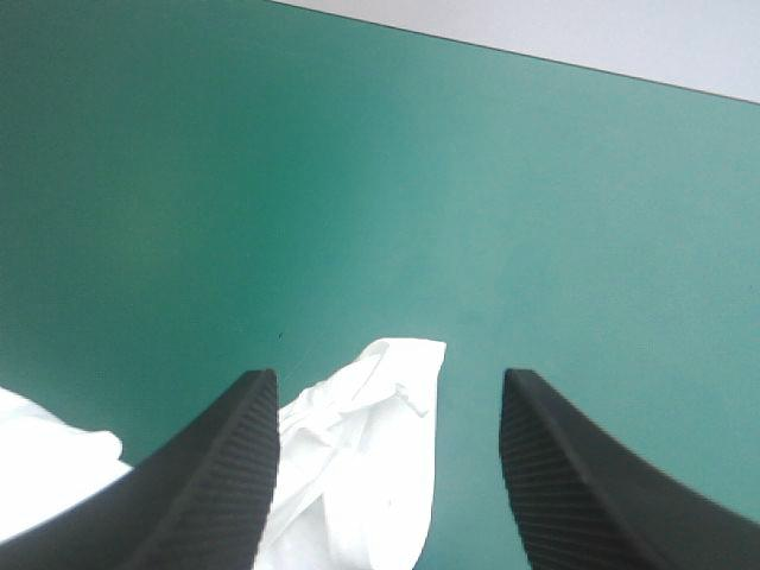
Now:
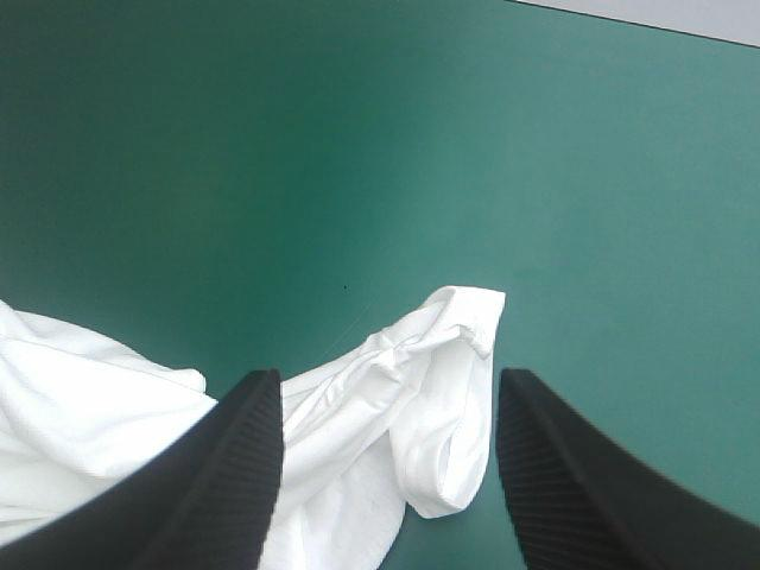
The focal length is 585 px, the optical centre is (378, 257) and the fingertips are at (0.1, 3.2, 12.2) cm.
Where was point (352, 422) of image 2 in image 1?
[283, 487]
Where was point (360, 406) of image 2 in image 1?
[291, 471]
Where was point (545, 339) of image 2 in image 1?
[488, 390]
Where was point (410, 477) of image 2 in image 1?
[343, 549]
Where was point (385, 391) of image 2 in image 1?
[316, 455]
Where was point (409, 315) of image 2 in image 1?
[343, 369]
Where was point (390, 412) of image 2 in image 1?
[323, 476]
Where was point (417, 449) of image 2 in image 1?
[351, 518]
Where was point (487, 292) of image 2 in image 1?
[426, 343]
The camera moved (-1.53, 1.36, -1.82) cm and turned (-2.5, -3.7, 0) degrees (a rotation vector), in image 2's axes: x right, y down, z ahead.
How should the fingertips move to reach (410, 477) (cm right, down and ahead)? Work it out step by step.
Match in image 1: (343, 549)
Lens distortion: small
Without the rotation = (343, 549) rotated by (2.5, 3.7, 0) degrees = (381, 517)
Parallax in y = 517 − 477 = 40 px
Pixels from centre = 517 − 257 = 260 px
Depth = (focal length × move down − pixels from centre × move ahead) ÷ parallax = (585 × 1.36 − 260 × (-1.82)) ÷ 40 = (795.6 − (-473.2)) ÷ 40 = 1268.8 ÷ 40 = 31.7 cm
Right of the camera = (x − centre x) × depth ÷ focal length = (410 − 378) × 31.7 ÷ 585 = 1.7 cm
Down from the camera = (y − centre y) × depth ÷ focal length = (477 − 257) × 31.7 ÷ 585 = 11.9 cm
Offset = (right, down, depth) − fingertips = (1.7, 11.9, 31.7) − (0.1, 3.2, 12.2) = (1.6, 8.7, 19.5) cm
Would closing now pinch that exact spot? no
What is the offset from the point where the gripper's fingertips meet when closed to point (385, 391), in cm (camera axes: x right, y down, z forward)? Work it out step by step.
Match in image 1: (316, 455)
Lens distortion: small
Without the rotation = (316, 455) rotated by (2.5, 3.7, 0) degrees = (355, 426)
Parallax in y = 426 − 391 = 35 px
Pixels from centre = 426 − 257 = 169 px
Depth = (focal length × move down − pixels from centre × move ahead) ÷ parallax = (585 × 1.36 − 169 × (-1.82)) ÷ 35 = (795.6 − (-307.58)) ÷ 35 = 1103.18 ÷ 35 = 31.5 cm
Right of the camera = (x − centre x) × depth ÷ focal length = (385 − 378) × 31.5 ÷ 585 = 0.4 cm
Down from the camera = (y − centre y) × depth ÷ focal length = (391 − 257) × 31.5 ÷ 585 = 7.2 cm
Offset = (right, down, depth) − fingertips = (0.4, 7.2, 31.5) − (0.1, 3.2, 12.2) = (0.3, 4.0, 19.3) cm
Would closing now pinch that exact spot? no
